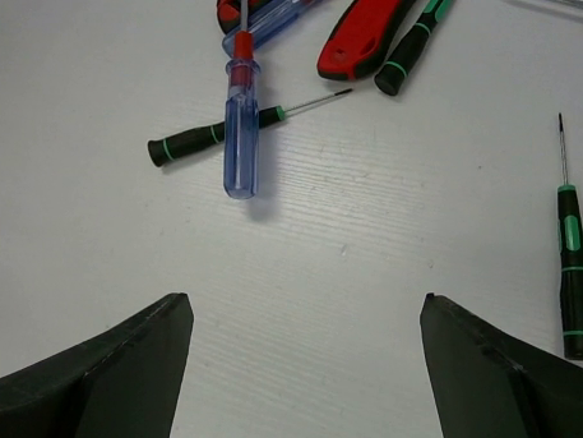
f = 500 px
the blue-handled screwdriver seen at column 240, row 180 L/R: Left
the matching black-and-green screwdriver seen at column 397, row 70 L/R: Right
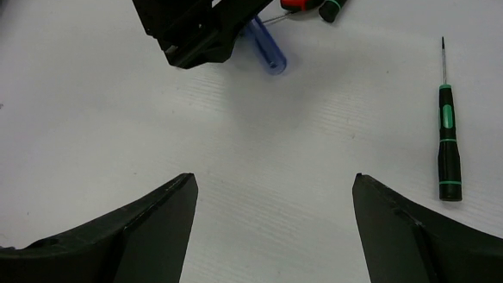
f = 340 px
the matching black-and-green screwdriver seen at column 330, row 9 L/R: Right
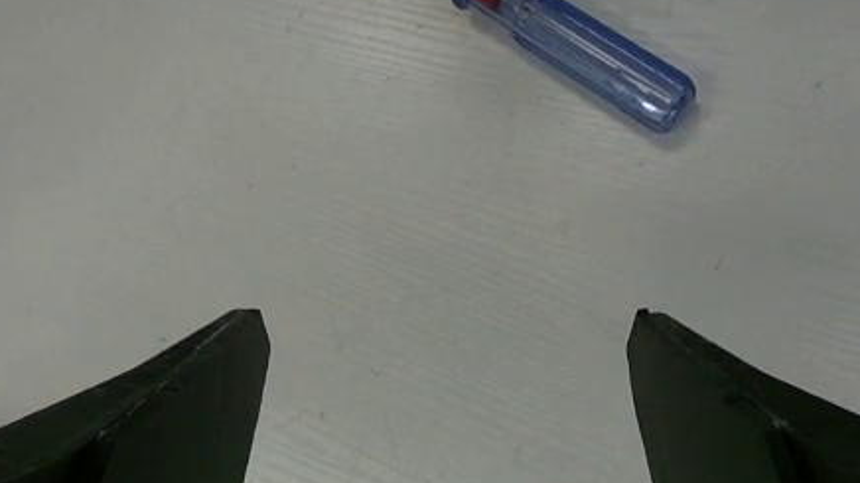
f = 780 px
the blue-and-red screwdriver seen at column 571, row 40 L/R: Right
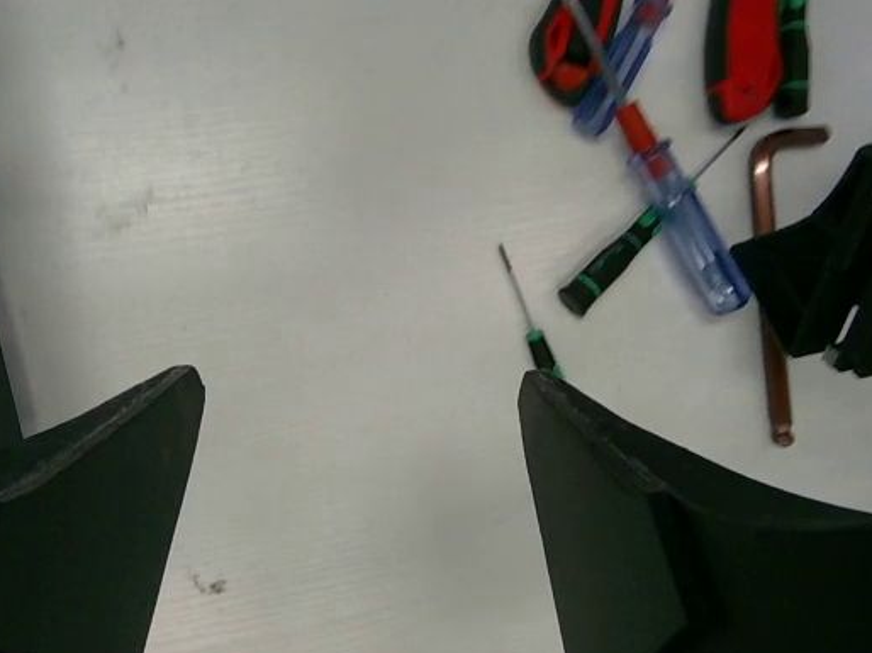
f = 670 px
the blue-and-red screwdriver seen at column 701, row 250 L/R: Right
